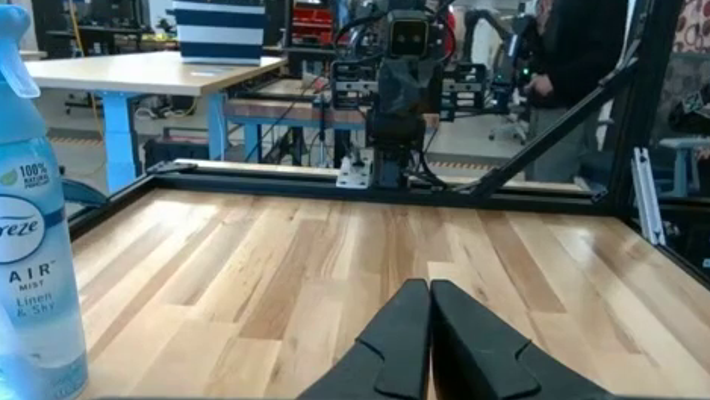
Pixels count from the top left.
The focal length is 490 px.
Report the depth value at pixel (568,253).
Close to 23.6 in.
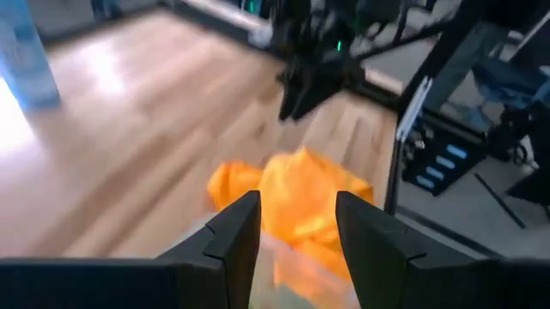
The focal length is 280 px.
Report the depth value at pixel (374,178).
Close to 21.1 in.
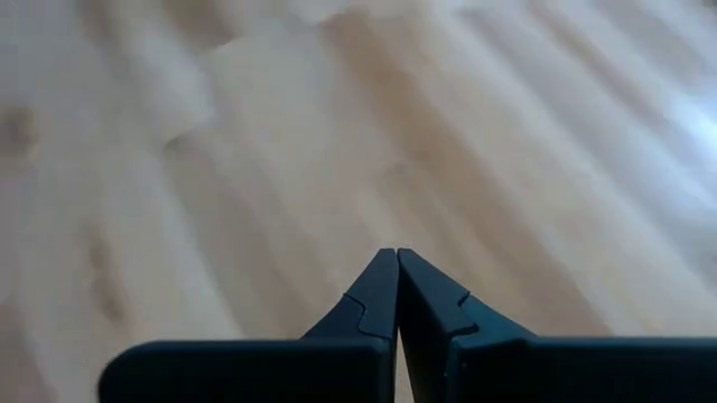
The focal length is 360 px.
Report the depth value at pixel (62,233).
Close to 8.1 in.
